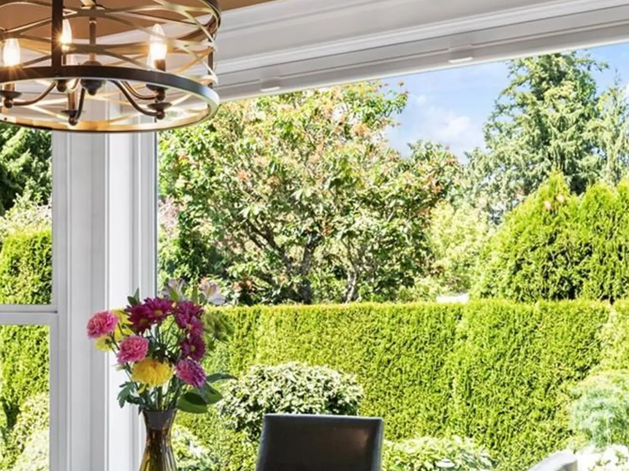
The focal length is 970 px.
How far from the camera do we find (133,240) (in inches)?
145

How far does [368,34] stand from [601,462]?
1.48 metres

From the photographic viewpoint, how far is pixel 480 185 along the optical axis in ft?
10.4

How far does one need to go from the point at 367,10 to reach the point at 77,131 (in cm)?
125

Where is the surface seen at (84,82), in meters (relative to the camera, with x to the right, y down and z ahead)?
(-0.49, -0.33, 2.07)

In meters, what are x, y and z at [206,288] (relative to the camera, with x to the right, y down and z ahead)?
(-0.24, 0.12, 2.12)

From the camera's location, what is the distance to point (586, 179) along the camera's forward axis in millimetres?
3013

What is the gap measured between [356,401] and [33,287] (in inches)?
51.3

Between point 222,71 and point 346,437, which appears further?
point 222,71

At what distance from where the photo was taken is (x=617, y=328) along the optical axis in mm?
2907

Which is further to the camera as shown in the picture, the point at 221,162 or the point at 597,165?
the point at 221,162

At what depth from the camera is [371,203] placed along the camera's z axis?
11.0ft

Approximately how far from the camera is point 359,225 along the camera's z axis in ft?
11.0

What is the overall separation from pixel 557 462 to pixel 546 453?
1138 mm

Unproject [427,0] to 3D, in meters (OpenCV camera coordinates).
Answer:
(0.33, -0.71, 3.10)

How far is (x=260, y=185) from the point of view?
3.53 meters

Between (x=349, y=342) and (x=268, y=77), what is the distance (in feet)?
3.11

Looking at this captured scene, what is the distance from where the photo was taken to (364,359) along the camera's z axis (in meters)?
3.29

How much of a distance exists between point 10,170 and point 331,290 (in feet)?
4.32

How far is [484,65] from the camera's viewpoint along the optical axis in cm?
320

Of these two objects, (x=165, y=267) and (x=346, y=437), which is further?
(x=165, y=267)
